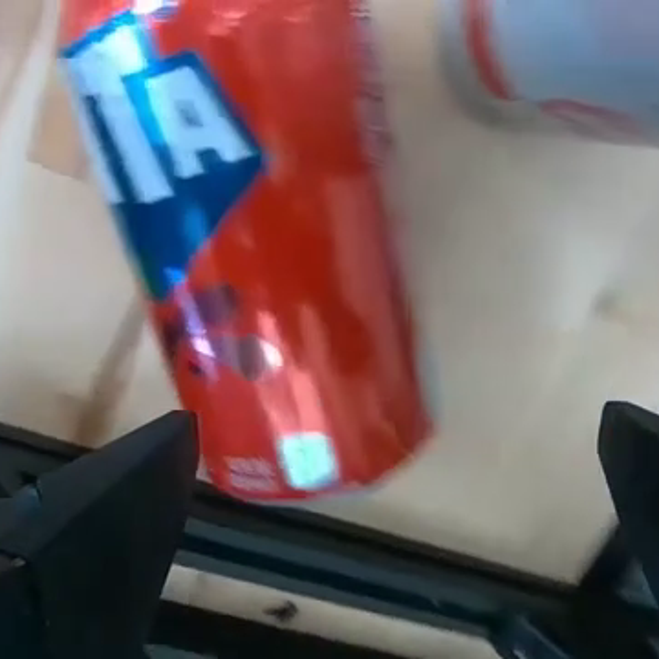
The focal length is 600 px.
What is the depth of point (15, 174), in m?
0.164
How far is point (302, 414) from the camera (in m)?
0.125
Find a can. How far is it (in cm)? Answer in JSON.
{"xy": [227, 85], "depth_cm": 10.4}
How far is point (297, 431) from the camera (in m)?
0.126
